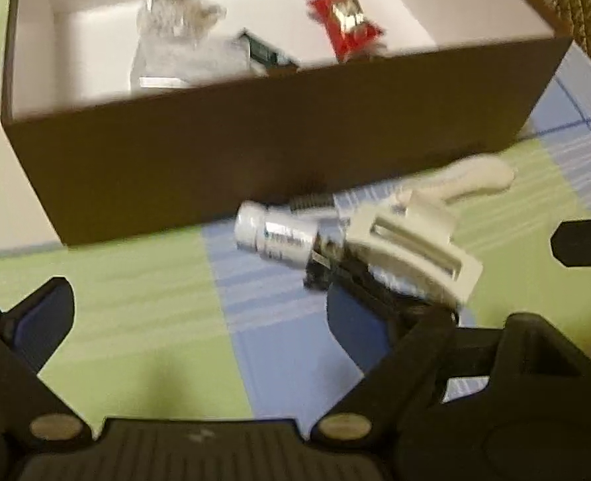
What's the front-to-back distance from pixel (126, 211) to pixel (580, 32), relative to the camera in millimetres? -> 551 millimeters
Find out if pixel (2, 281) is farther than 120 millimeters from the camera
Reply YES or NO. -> YES
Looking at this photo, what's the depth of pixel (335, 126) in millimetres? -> 251 millimeters
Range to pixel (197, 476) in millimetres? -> 56 millimeters
